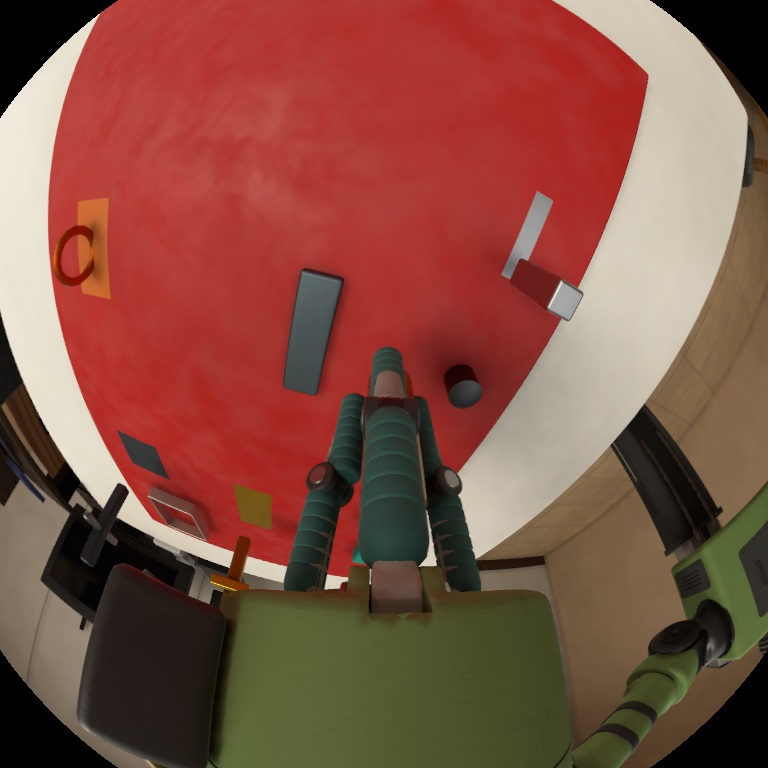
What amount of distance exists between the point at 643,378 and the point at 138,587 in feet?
1.294

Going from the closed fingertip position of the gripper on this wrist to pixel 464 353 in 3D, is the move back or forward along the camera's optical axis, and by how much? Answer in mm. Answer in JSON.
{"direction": "forward", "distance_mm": 76}

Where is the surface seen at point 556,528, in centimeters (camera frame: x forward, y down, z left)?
(207.9, 137.2, -163.8)

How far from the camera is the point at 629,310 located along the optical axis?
7.21 inches

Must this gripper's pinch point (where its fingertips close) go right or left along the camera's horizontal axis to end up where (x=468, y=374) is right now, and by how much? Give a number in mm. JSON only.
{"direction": "right", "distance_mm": 61}

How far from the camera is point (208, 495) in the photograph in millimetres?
345

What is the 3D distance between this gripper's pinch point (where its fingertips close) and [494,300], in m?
0.114

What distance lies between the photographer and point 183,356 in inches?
8.16

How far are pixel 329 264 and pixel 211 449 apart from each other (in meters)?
0.251

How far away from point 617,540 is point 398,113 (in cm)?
319.0

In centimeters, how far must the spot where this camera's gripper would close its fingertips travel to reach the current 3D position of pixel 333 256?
10.3

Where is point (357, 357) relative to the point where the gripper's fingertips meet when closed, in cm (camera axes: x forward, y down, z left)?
(7.9, -2.9, 2.1)

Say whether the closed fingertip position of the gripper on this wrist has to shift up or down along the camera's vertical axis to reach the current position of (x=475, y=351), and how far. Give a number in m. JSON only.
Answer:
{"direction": "up", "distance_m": 0.034}

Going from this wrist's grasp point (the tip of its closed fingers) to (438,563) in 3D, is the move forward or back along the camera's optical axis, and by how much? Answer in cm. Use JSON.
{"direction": "back", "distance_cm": 4.9}

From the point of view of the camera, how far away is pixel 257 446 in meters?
0.271

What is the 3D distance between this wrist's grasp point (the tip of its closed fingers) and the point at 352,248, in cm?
10.2

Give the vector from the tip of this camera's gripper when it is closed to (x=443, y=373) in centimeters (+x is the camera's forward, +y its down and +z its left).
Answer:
(8.6, -1.8, -4.6)

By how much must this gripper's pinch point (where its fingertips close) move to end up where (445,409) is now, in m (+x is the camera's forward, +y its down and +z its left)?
(0.108, 0.012, -0.052)

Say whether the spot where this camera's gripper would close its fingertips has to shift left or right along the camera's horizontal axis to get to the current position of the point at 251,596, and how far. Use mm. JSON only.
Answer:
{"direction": "left", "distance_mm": 23}

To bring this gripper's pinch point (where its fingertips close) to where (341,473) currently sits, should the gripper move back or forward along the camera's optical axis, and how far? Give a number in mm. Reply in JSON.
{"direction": "back", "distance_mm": 26}
